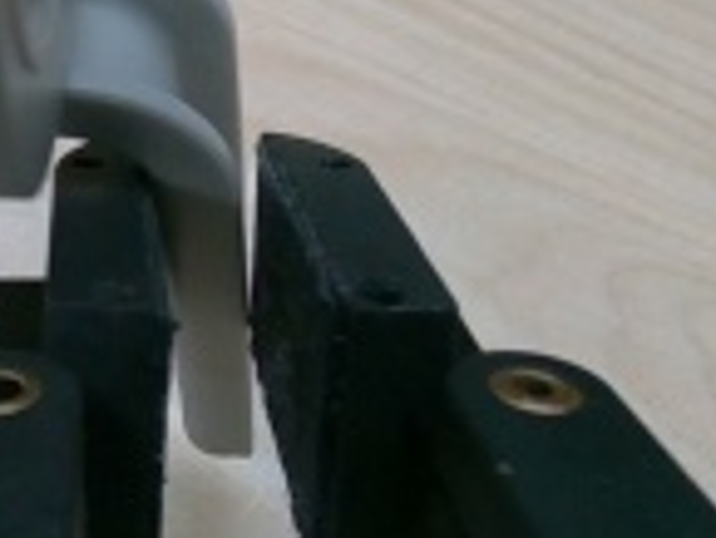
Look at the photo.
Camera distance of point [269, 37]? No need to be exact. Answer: 9 inches
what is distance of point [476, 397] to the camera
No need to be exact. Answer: 3 inches
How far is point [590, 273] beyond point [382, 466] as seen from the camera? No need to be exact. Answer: 4 inches
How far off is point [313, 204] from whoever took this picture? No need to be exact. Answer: 4 inches
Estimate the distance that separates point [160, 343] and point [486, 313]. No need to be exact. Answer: 5 inches
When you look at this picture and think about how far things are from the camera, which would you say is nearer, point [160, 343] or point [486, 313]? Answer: point [160, 343]
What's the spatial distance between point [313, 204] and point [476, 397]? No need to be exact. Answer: 1 inch
